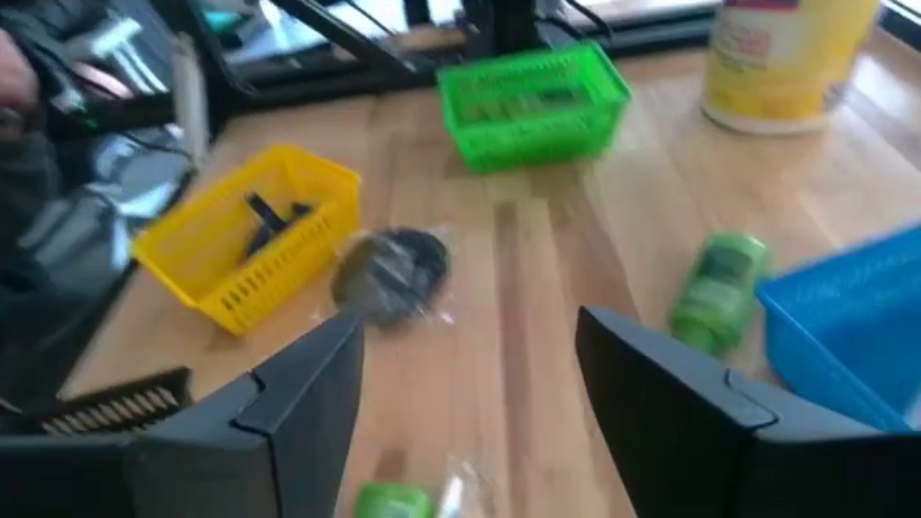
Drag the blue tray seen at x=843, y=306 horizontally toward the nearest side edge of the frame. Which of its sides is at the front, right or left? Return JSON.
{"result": "right"}
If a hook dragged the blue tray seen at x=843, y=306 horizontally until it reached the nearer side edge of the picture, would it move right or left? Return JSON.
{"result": "right"}
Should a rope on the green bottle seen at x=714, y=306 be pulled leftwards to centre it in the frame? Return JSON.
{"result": "yes"}
